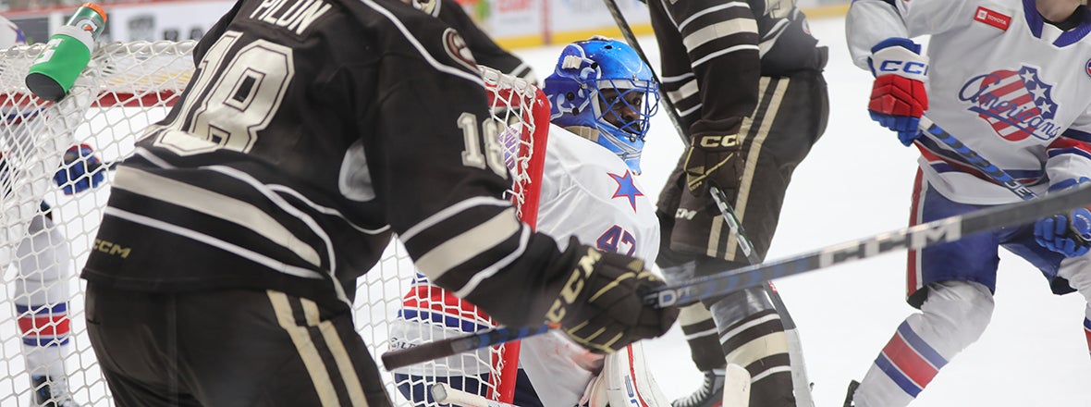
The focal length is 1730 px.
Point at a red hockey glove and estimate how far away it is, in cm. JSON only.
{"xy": [899, 86], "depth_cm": 395.8}
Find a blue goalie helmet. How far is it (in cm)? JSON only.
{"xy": [605, 95], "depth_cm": 391.6}
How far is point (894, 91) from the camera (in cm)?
395.8
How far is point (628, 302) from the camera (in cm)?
254.8
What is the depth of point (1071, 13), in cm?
405.2
